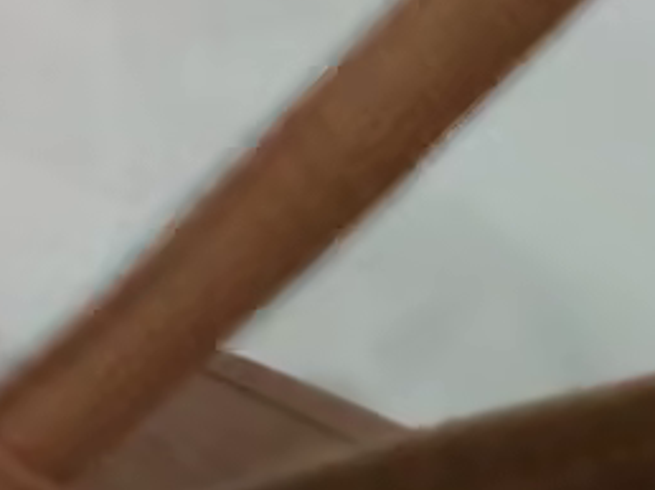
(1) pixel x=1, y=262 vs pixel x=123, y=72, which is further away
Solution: pixel x=123, y=72
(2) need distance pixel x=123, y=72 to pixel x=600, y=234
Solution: 18.7 cm
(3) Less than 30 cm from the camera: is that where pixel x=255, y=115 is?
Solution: no
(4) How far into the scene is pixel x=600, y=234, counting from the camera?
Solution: 51.5 cm
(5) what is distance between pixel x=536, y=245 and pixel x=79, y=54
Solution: 19.2 cm
